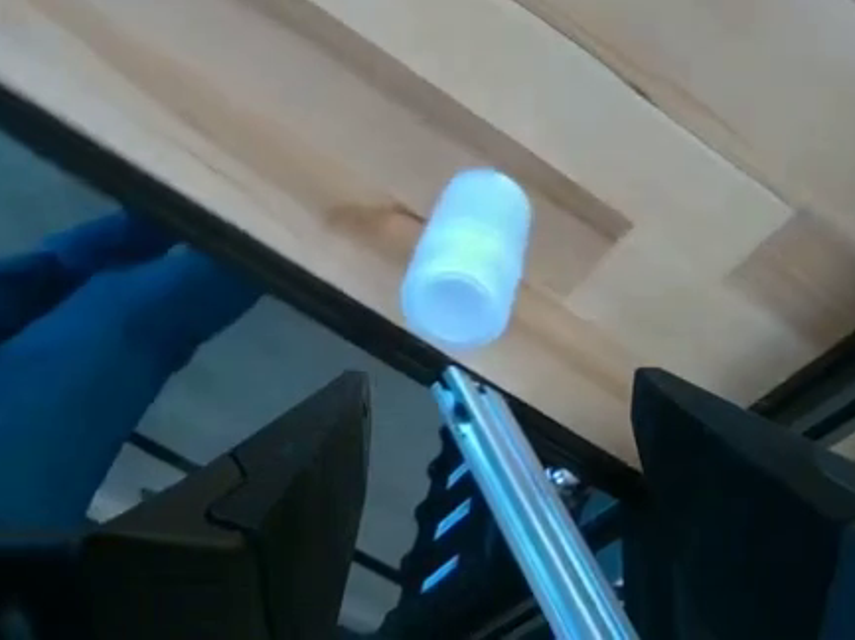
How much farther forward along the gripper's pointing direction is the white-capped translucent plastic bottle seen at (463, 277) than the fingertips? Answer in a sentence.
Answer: That'd be 7 cm.
